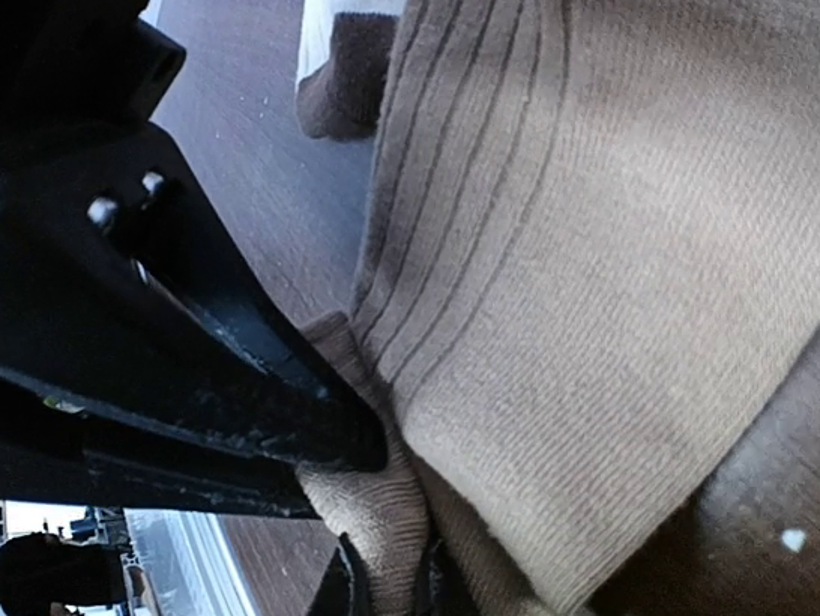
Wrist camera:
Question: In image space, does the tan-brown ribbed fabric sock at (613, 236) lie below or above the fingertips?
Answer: In the shot, the tan-brown ribbed fabric sock at (613, 236) is above the fingertips.

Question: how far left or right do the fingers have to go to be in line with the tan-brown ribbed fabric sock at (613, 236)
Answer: 0.028 m right, roughly.

